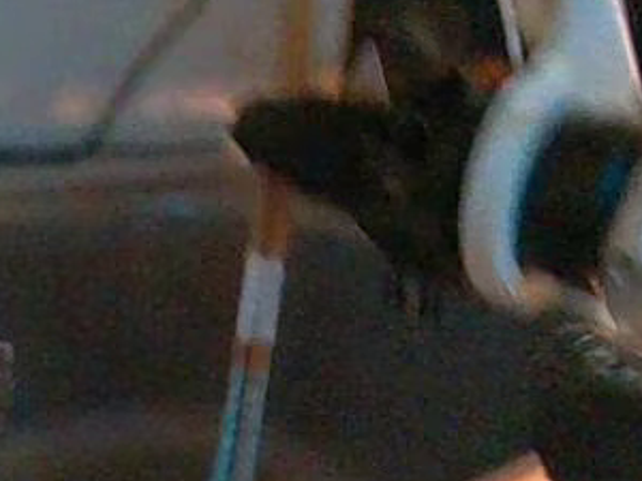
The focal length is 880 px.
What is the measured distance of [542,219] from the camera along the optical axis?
21.1cm

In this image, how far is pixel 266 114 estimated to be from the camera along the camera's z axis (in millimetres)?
263

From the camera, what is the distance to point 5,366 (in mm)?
96

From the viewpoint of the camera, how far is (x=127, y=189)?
57.3 centimetres

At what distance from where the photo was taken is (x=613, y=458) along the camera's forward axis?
0.086 m

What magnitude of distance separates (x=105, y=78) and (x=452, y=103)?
45.7 centimetres

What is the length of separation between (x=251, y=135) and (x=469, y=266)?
0.267 feet

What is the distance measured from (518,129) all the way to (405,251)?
45mm

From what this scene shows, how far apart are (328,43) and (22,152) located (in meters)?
0.239

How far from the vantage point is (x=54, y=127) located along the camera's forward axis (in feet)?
2.009

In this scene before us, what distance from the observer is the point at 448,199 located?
22.2 cm

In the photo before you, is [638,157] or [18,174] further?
[18,174]

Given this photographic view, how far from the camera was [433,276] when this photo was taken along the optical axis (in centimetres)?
24.0

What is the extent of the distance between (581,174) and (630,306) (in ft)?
0.103

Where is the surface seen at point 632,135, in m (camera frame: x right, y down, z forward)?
(0.068, -0.023, 0.205)

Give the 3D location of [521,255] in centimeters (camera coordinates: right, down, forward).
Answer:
(4.7, 0.4, 21.6)

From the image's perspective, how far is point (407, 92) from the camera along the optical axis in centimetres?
23.5

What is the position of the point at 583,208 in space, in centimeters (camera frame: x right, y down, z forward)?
(5.7, -0.7, 20.5)

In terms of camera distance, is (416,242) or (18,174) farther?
(18,174)
